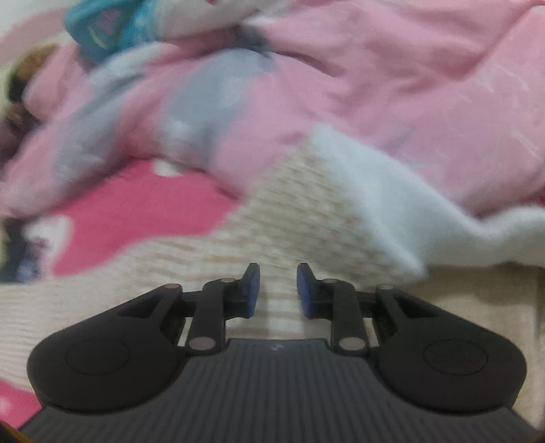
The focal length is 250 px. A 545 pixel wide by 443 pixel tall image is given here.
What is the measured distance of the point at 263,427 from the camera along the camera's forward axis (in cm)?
3.5

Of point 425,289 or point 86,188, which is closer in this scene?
point 425,289

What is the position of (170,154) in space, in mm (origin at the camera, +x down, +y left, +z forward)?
(-82, 138, 298)

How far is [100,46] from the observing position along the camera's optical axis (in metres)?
0.324

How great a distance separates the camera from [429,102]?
15.3 centimetres

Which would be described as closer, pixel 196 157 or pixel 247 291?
pixel 247 291

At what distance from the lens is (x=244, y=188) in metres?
0.223

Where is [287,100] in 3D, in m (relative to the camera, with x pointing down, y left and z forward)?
(-0.117, -0.009, 0.231)

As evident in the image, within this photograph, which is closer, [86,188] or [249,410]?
[249,410]

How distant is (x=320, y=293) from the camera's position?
93mm

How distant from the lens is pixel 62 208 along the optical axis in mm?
301

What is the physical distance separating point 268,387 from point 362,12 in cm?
29.7

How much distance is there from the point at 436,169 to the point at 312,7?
9.10 inches

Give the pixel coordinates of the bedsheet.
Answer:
(143, 211)

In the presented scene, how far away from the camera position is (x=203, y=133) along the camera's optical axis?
10.76 inches

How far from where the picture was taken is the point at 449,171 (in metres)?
0.136

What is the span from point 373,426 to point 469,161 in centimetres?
15.7

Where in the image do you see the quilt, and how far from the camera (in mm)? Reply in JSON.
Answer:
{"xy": [374, 95], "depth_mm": 188}

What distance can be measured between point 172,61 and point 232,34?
118 mm

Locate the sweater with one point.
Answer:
(289, 218)
